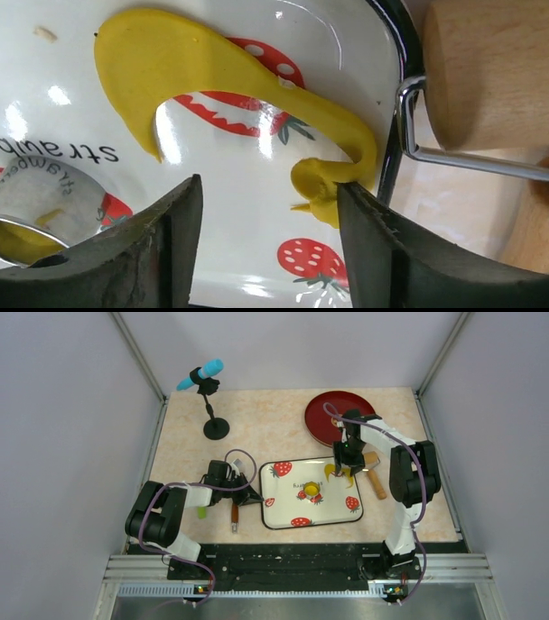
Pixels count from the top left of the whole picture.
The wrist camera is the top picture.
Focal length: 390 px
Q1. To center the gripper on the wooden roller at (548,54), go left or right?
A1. right

